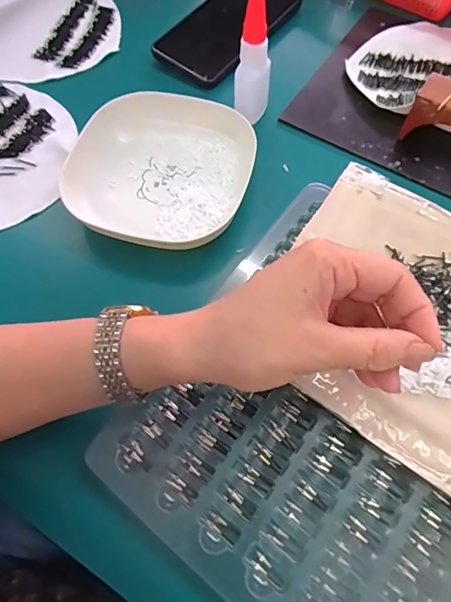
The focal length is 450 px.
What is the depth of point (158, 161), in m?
0.347
